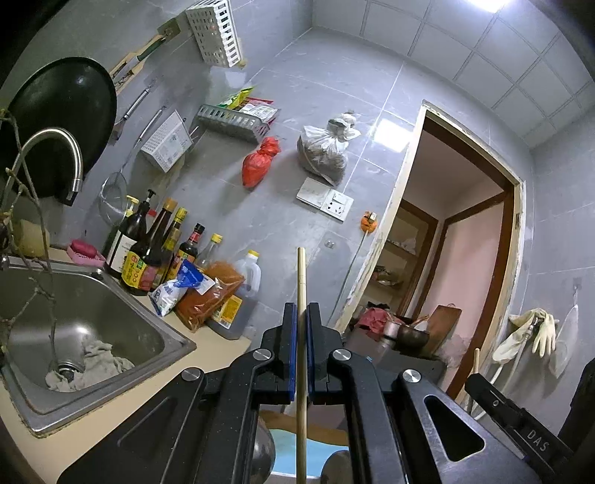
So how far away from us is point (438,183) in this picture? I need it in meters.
1.816 m
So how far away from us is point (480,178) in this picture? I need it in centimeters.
139.9 cm
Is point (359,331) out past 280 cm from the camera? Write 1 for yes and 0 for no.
0
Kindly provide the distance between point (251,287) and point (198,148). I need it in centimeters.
57.2 cm
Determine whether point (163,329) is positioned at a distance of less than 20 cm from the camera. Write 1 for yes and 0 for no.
0
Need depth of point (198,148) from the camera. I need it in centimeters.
74.8 cm
